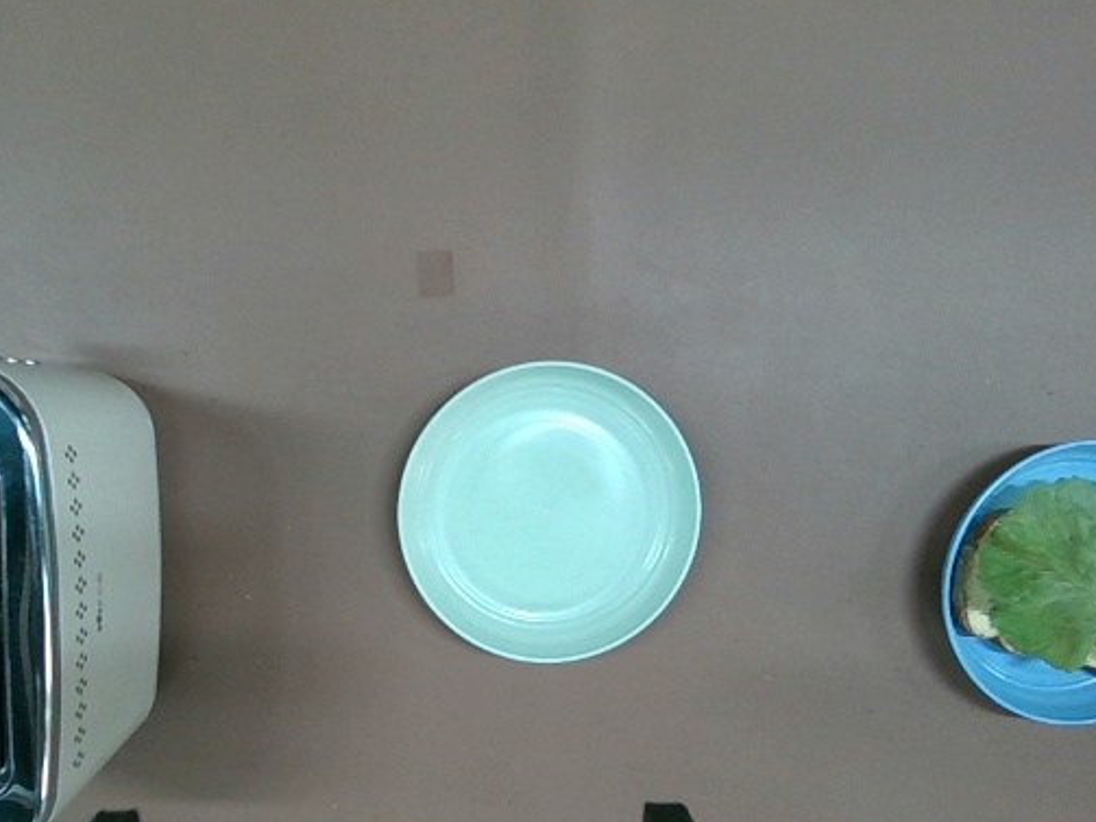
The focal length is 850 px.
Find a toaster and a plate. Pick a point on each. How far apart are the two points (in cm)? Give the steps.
Toaster: pixel (1, 474), depth ~ 38.2 cm
Plate: pixel (548, 509), depth ~ 56.8 cm
Gap in the image plane ~ 27.0 cm
Depth gap = 56.8 - 38.2 = 18.6 cm
Distance = sqrt(gap in the image plane**2 + depth gap**2) = sqrt(27.0**2 + 18.6**2) = 32.8 cm
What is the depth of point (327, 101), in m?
0.543
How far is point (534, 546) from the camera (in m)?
0.570
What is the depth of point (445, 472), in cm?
55.7
